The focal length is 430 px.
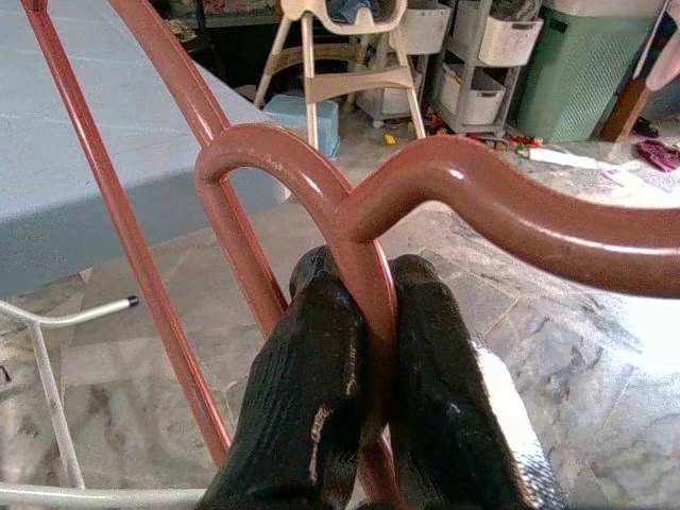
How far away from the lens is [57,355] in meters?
0.963

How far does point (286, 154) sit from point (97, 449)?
957mm

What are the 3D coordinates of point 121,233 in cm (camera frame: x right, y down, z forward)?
(-9.1, -0.7, 18.0)

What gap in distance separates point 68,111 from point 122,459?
0.818 m

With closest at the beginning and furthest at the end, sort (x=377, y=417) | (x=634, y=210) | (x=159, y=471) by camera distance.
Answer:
(x=634, y=210)
(x=377, y=417)
(x=159, y=471)

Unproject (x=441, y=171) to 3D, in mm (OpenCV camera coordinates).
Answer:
(14, -11, 58)

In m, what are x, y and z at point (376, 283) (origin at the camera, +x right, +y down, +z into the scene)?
(0.006, 0.005, 0.071)

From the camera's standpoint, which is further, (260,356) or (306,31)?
(306,31)

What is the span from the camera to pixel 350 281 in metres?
0.071

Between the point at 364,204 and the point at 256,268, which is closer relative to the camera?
the point at 364,204

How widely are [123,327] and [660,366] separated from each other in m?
1.300

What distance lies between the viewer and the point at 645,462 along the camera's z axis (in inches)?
34.25

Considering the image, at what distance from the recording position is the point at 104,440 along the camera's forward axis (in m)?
0.831

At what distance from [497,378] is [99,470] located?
0.950 metres

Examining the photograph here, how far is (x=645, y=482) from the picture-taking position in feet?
2.762

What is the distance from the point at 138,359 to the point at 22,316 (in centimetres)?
24.6

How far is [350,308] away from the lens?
0.070 meters

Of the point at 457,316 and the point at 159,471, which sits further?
the point at 159,471

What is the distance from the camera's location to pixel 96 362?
0.954 m

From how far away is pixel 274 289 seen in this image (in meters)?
0.100

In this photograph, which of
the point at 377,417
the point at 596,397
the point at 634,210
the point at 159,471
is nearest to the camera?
the point at 634,210

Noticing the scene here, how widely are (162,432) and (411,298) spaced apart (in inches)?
36.54

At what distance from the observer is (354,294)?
2.81 inches
